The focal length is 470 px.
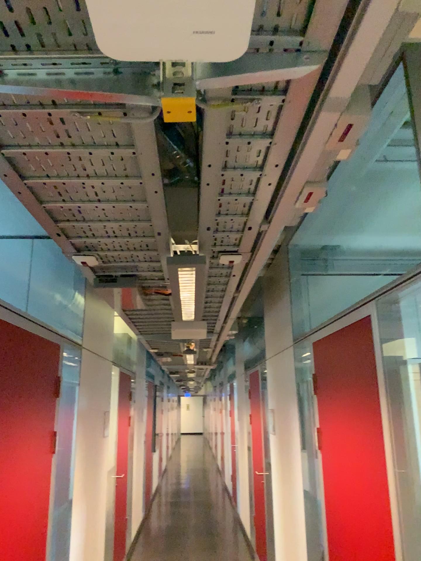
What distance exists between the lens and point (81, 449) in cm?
311

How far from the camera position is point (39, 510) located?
2.30 metres

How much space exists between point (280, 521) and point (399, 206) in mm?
2593

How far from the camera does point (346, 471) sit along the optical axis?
2188 mm

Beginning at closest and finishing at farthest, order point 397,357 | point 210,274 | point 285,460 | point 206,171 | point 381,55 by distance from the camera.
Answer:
point 381,55, point 206,171, point 397,357, point 210,274, point 285,460

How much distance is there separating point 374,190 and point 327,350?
63.9 inches

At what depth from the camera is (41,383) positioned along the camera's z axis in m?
2.31

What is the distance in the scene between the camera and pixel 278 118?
38.8 inches

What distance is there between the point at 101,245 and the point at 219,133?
822 millimetres

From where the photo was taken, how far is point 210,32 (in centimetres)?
64

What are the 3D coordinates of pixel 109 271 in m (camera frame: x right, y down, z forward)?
(-0.44, -0.01, 2.04)

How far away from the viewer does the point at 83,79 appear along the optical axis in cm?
82

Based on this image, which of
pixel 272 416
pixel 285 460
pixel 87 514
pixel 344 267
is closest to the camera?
pixel 87 514

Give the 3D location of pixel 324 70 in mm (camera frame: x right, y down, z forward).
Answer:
(209, -371, 847)

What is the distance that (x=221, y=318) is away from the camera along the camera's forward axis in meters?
3.15

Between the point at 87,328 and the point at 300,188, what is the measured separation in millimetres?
2506

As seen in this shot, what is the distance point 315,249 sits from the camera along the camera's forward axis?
3977 millimetres

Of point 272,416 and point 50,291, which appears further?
point 272,416

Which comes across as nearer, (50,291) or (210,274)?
(210,274)

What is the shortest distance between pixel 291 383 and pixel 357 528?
1.51 meters

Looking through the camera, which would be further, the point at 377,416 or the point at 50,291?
the point at 50,291

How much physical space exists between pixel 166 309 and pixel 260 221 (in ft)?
4.95

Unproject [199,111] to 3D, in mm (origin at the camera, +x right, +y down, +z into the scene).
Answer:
(-22, -352, 1008)
